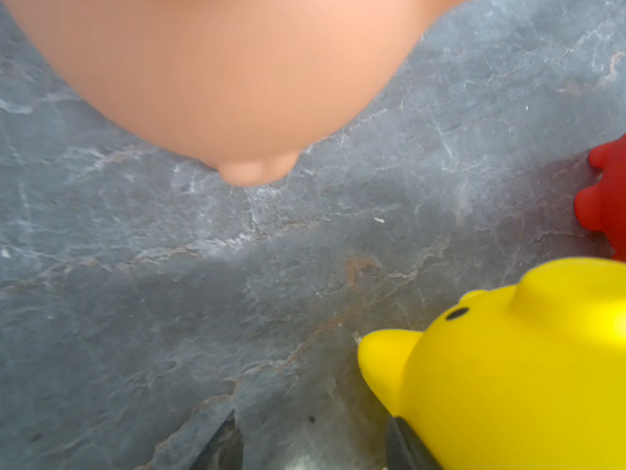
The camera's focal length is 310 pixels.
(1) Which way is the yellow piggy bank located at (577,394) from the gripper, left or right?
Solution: Right
